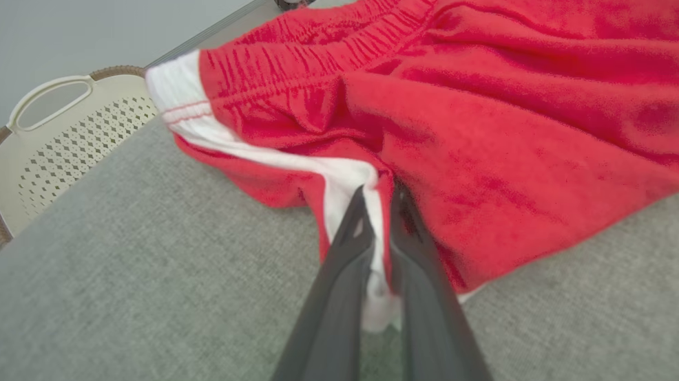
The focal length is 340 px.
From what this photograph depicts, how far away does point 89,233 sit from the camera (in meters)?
0.102

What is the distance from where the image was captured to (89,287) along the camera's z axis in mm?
93

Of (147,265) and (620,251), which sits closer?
(620,251)

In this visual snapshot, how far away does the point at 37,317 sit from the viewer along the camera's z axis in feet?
0.307

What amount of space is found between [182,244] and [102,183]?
0.131 feet

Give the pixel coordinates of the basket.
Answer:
(54,139)

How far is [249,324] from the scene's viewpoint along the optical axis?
8.0cm

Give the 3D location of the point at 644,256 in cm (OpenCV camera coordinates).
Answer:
(6.9, 1.5, 7.0)

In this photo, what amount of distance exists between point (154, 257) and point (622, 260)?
11.4 cm

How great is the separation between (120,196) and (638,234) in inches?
5.49

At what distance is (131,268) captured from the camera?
0.093m

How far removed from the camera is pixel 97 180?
0.367ft

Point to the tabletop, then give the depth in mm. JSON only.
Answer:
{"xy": [102, 296], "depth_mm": 91}

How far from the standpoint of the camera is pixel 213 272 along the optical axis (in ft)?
0.287

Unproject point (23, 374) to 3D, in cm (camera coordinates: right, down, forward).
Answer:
(-7.8, 4.6, 8.7)

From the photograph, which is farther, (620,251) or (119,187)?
(119,187)

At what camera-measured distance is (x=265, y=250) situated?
3.45 inches

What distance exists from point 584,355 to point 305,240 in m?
0.066
